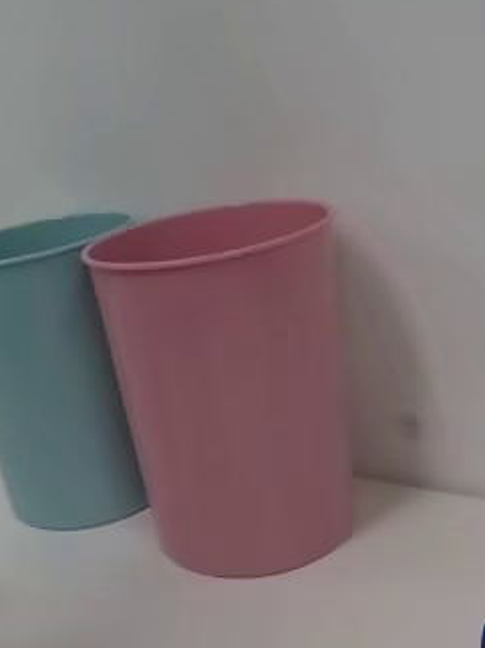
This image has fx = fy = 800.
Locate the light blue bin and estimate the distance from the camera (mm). (43,371), 569 millimeters
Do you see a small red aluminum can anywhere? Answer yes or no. No
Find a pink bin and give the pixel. (232,383)
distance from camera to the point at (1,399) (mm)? Estimated at 585 millimeters.
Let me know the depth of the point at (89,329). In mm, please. Its depth is about 570 millimeters.
